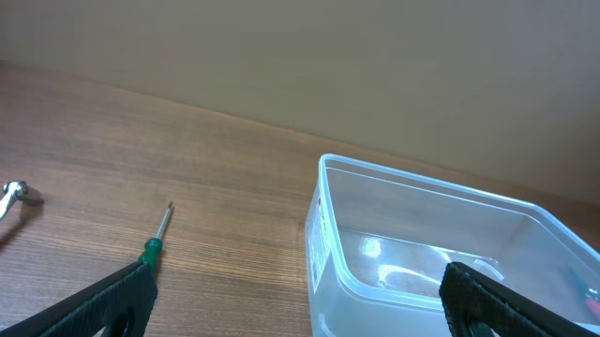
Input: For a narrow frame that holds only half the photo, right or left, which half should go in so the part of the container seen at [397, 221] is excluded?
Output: left
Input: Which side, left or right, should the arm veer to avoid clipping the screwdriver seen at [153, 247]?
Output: right
